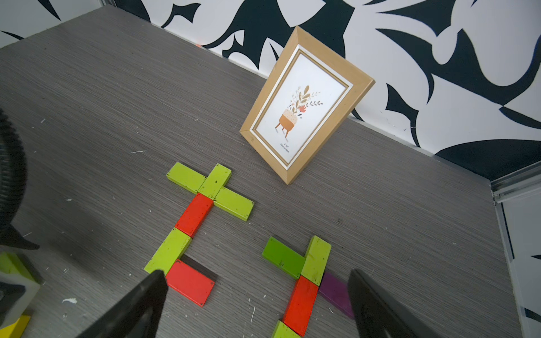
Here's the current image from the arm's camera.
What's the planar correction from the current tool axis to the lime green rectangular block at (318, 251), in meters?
The gripper should go 0.084 m right and 0.138 m down.

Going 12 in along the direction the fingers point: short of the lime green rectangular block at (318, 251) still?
No.

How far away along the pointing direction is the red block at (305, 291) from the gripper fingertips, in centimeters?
9.7 cm more.

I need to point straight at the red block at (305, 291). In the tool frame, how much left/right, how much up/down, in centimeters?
The in-plane displacement from the gripper axis to the red block at (305, 291) amounts to 5.8 cm right and 16.1 cm down.

